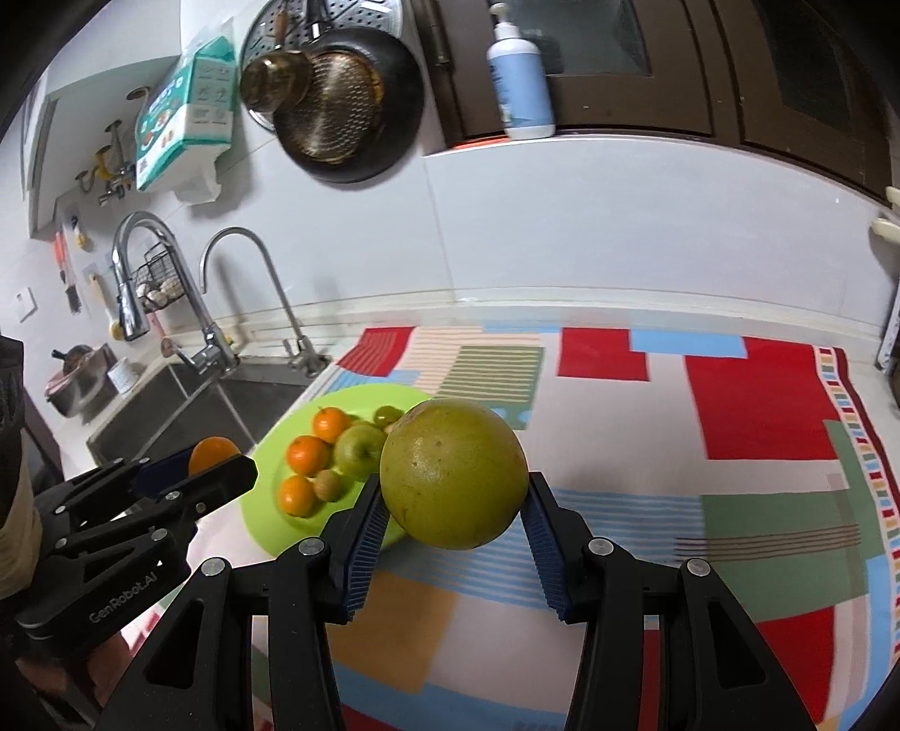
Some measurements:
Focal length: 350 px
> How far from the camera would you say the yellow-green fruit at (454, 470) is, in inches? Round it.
Around 3 in
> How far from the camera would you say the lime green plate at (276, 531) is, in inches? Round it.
Around 10 in
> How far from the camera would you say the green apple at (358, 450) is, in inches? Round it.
Around 11 in
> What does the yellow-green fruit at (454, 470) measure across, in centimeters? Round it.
Around 4 cm
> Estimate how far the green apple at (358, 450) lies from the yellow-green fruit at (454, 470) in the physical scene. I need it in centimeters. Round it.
Around 20 cm
